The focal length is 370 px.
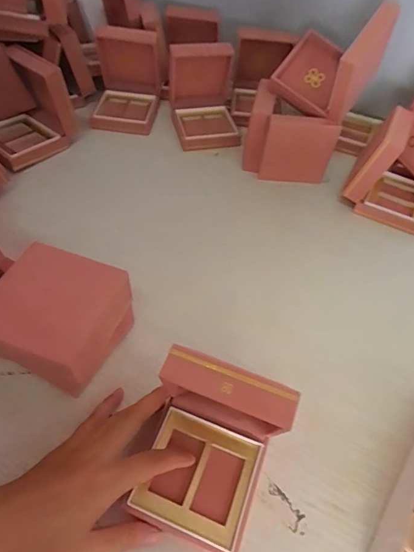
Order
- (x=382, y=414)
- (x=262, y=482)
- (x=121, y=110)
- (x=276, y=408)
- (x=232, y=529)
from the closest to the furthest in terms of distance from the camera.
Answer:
(x=276, y=408)
(x=232, y=529)
(x=262, y=482)
(x=382, y=414)
(x=121, y=110)

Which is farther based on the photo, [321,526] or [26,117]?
[26,117]

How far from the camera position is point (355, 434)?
0.324 m

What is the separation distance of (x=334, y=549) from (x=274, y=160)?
0.428 m

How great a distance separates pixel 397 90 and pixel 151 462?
63.1 centimetres

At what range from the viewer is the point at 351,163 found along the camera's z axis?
530 millimetres

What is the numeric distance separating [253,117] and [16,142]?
1.069 ft

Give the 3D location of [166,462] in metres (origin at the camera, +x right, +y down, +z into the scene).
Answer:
(-0.029, 0.135, 0.267)

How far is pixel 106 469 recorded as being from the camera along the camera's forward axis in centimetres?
25.3

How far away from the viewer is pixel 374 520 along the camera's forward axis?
28.4 cm

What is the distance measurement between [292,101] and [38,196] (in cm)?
35.2

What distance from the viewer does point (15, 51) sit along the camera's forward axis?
47.0cm

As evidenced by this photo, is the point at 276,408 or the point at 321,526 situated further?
the point at 321,526

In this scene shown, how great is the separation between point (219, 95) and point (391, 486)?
56.5 cm

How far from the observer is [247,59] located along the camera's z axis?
59.2 centimetres

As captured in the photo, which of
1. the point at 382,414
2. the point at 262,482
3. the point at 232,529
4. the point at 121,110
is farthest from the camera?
the point at 121,110

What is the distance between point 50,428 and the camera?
313 millimetres

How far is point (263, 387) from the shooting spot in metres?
0.236

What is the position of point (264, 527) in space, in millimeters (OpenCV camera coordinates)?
(44, 193, 281)

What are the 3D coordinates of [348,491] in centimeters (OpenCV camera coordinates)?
(11.5, 17.4, 29.6)

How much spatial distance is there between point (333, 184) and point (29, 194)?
411 millimetres

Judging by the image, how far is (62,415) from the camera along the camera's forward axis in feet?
1.048

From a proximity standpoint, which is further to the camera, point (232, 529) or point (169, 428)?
point (169, 428)
